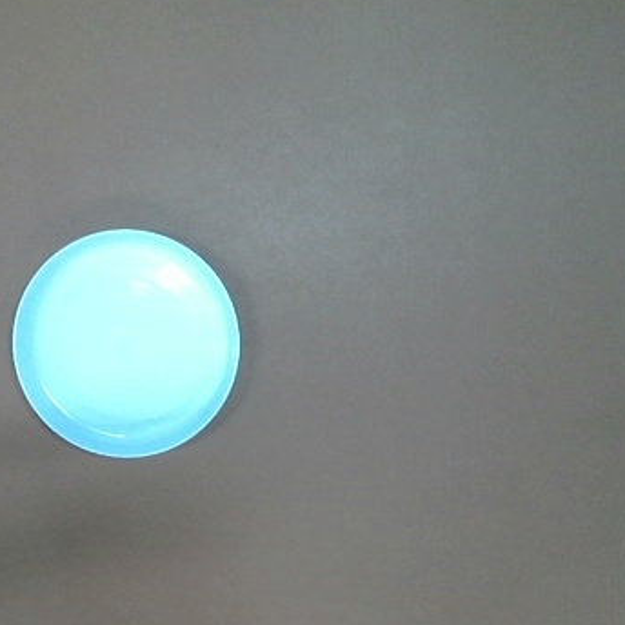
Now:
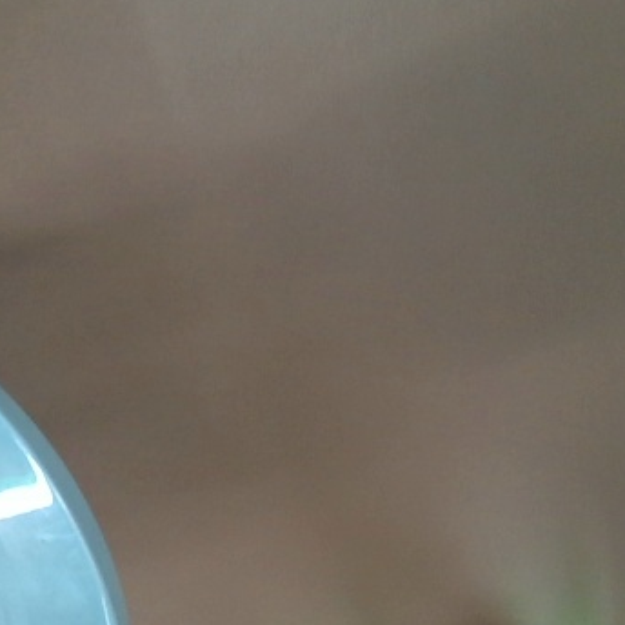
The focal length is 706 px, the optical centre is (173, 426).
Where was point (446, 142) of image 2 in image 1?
[217, 434]
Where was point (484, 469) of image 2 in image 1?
out of view
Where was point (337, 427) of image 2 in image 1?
out of view
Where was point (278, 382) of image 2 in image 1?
[79, 596]
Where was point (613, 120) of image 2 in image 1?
[333, 440]
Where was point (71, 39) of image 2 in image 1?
out of view
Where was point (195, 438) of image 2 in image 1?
out of view
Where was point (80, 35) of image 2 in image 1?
out of view
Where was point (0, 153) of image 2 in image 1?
out of view
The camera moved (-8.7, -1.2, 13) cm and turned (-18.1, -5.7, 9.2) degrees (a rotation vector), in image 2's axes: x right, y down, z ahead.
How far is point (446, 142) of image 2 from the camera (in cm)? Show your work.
Same point in image 1: (217, 434)
Lens distortion: small
Corrected for the turn = (217, 434) rotated by (18.1, 5.7, -9.2) degrees = (274, 190)
Disparity in x = 274 - 446 = -172 px
Pixels from centre = 274 - 173 = 101 px
Depth = (focal length * move right - pixels from centre * move ahead) / disparity = (706 * (-8.7) - 101 * 13) / (-172) = (-6142.2 - 1313) / (-172) = -7455.2 / (-172) = 43.3 cm
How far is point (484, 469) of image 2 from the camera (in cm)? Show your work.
Same point in image 1: out of view, so can't triangulate
Estimated depth ≈ 54.1 cm
